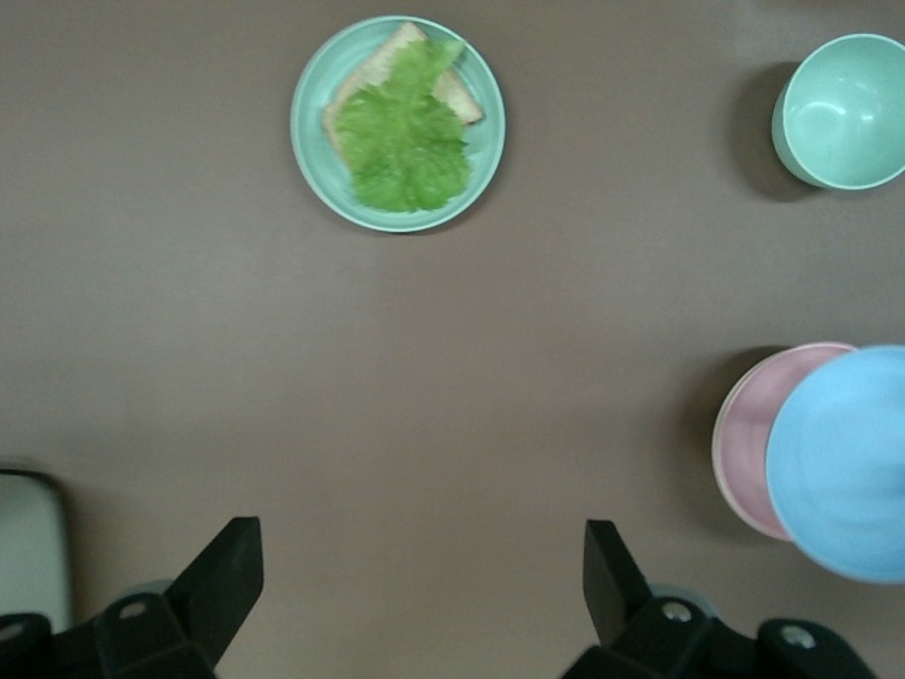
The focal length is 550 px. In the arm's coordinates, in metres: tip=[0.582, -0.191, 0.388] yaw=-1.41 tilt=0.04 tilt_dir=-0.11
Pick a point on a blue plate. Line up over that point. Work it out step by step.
Blue plate: at (846, 460)
Spot straight below the gripper: (443, 389)
Gap right in the picture ≈ 0.335 m
Gap up in the picture ≈ -0.054 m
Picture right, in the arm's axes = (cos(yaw), sin(yaw)) = (cos(-1.41), sin(-1.41)) = (0.160, -0.987)
Picture up, in the arm's axes = (-sin(yaw), cos(yaw)) = (0.987, 0.160)
Move = gap right · picture right + gap up · picture up = 0.335 · (0.160, -0.987) + (-0.054) · (0.987, 0.160) = (0.000, -0.339) m
Goal = tip + move = (0.582, -0.191) + (0.000, -0.339) = (0.582, -0.530) m
Distance to move = √(0.000² + (-0.339)²) = 0.339 m
Lined up to begin with (within 0.02 m)? 0.339 ≥ 0.02, so no
